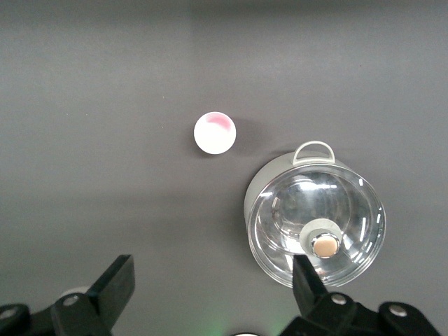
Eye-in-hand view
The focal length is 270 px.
For a 0.1m opening, is the cup located at [215, 132] narrow enough? Yes
How far does the pot located at [315, 227] lie from the point of view of this shot? 0.434m
Let me know the depth of the cup located at [215, 132]. 0.537m
